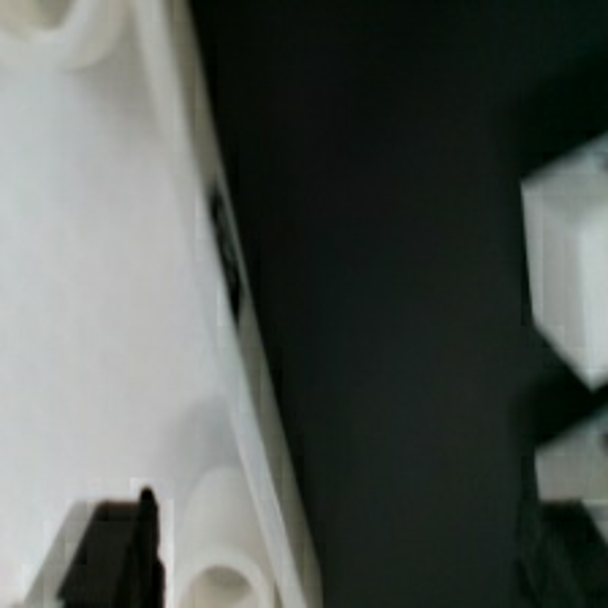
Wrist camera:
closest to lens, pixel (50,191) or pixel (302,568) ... Pixel (50,191)
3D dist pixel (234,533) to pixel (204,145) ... 7 centimeters
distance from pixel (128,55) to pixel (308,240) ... 6 centimeters
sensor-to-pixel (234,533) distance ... 14 centimeters
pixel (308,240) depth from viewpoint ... 14 centimeters
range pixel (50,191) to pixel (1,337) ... 3 centimeters
